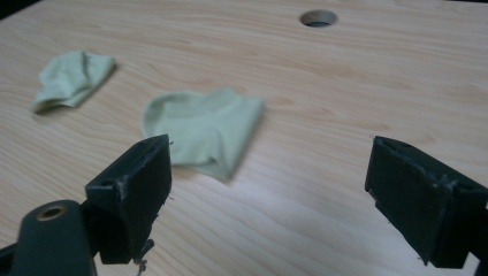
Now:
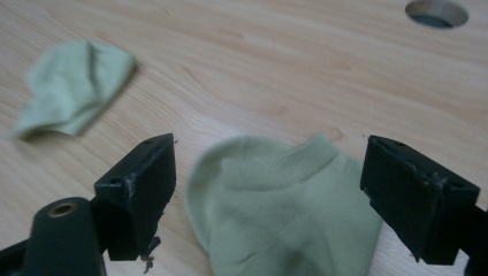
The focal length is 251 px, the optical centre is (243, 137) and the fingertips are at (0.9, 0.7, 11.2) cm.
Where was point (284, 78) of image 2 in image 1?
[214, 63]
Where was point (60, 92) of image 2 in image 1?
[63, 82]
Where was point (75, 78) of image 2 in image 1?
[73, 73]
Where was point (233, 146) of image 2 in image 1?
[172, 96]
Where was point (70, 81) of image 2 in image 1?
[70, 75]
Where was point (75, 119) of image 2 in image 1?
[73, 96]
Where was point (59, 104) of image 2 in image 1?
[62, 88]
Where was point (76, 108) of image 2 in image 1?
[74, 89]
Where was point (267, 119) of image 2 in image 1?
[199, 86]
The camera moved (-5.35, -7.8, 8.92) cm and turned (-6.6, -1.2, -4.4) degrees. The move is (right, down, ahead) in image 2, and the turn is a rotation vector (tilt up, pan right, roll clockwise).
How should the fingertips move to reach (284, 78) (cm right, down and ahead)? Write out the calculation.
Match in image 1: (214, 63)
Lens distortion: small
Corrected for the turn = (214, 63) rotated by (6.6, 1.2, 4.4) degrees = (225, 29)
Shift in x = 225 - 284 = -59 px
Pixels from centre = 225 - 243 = -18 px
Depth = (focal length * move right - pixels from centre * move ahead) / shift = (251 * (-5.35) - (-18) * 8.92) / (-59) = (-1342.85 - (-160.56)) / (-59) = -1182.29 / (-59) = 20.0 cm
Right of the camera = (x - centre x) * depth / focal length = (284 - 243) * 20.0 / 251 = 3.3 cm
Down from the camera = (y - centre y) * depth / focal length = (78 - 137) * 20.0 / 251 = -4.7 cm
Offset = (right, down, depth) - fingertips = (3.3, -4.7, 20.0) - (0.9, 0.7, 11.2) = (2.4, -5.4, 8.8) cm
Between the fingers? no
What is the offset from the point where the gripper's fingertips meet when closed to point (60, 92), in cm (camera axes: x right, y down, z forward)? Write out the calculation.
Match in image 1: (63, 82)
Lens distortion: small
Corrected for the turn = (63, 82) rotated by (6.6, 1.2, 4.4) degrees = (71, 38)
Shift in y = 38 - 92 = -54 px
Pixels from centre = 38 - 137 = -99 px
Depth = (focal length * move down - pixels from centre * move ahead) / shift = (251 * (-7.8) - (-99) * 8.92) / (-54) = (-1957.8 - (-883.08)) / (-54) = -1074.72 / (-54) = 19.9 cm
Right of the camera ~ -14.7 cm
Down from the camera ~ -3.6 cm
Offset = (right, down, depth) - fingertips = (-14.7, -3.6, 19.9) - (0.9, 0.7, 11.2) = (-15.6, -4.3, 8.7) cm
Between the fingers? no
